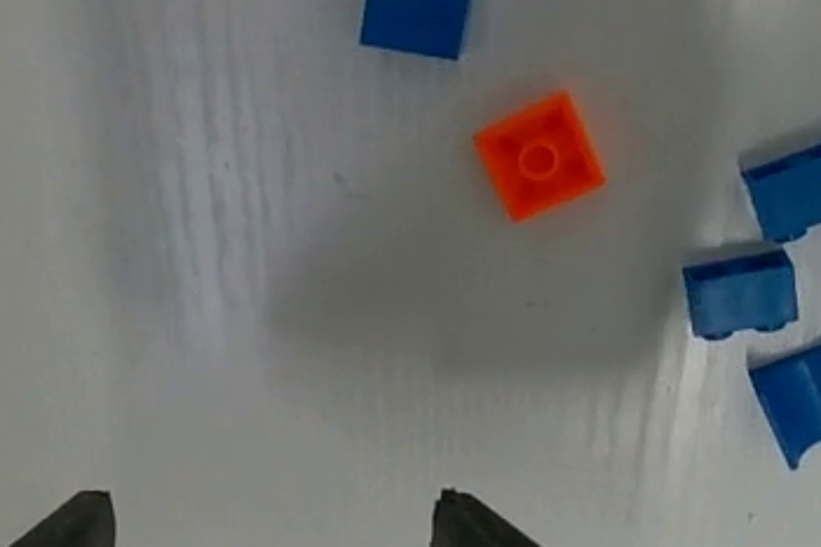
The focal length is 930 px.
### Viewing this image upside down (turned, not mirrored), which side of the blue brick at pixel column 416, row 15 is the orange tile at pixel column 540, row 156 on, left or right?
Left

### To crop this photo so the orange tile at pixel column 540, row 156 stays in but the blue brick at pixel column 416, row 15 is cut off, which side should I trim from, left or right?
Left

